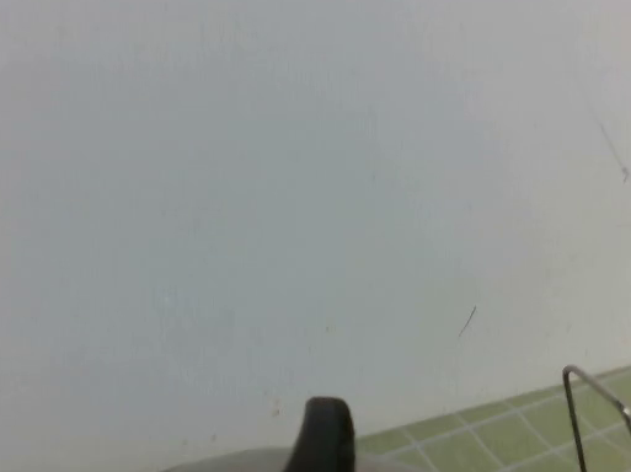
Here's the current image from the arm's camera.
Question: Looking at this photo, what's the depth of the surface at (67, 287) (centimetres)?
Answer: Looking through the camera, the surface at (67, 287) is about 36.0 cm away.

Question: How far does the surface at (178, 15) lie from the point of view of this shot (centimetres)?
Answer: The camera sees the surface at (178, 15) at a depth of 33.1 cm.

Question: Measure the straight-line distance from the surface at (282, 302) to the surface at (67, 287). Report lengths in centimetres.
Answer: The distance of the surface at (282, 302) from the surface at (67, 287) is about 12.3 cm.

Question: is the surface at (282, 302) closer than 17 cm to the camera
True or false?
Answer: False.

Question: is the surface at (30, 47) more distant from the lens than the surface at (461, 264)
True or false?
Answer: False.

